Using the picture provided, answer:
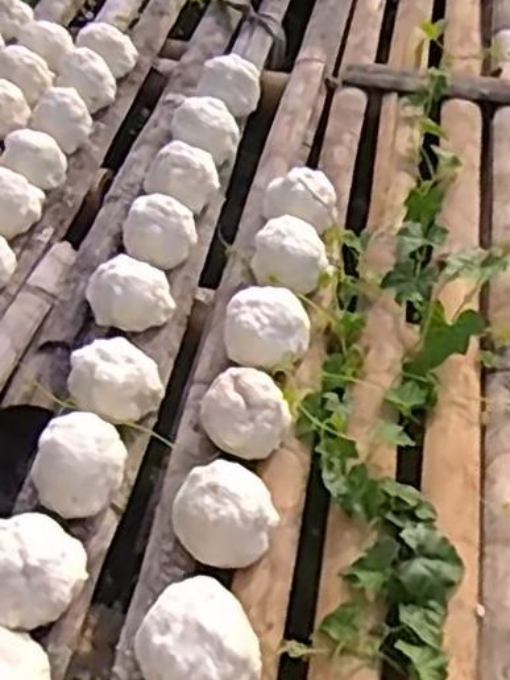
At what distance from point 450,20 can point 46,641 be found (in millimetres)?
878

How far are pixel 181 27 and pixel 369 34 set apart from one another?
244 millimetres

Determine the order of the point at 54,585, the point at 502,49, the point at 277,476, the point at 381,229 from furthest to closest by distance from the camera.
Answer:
the point at 502,49, the point at 381,229, the point at 277,476, the point at 54,585

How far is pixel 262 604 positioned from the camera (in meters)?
0.607

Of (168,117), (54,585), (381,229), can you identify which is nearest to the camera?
(54,585)

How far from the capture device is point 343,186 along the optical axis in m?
0.892

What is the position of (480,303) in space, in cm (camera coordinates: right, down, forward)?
(19.3, -3.3, 78.6)

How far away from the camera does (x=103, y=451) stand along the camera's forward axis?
62.8 centimetres

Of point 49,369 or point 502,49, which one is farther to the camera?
point 502,49

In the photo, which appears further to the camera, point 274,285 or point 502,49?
point 502,49

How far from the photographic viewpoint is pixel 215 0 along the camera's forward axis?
3.730 feet

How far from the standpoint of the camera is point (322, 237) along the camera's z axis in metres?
0.817

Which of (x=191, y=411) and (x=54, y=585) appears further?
(x=191, y=411)

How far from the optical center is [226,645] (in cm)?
54.0

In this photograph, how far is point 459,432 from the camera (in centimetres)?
70.3

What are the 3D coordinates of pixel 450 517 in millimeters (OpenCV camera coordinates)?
(135, 122, 659)

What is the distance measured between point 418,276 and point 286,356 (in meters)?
0.160

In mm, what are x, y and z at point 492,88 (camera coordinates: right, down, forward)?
(269, -286, 1007)

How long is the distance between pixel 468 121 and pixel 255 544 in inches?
22.36

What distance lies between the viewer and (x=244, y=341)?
0.716 metres

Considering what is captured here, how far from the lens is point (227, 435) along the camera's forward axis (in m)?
0.656

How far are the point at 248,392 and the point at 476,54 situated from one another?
60.1 cm

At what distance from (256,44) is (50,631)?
0.748m
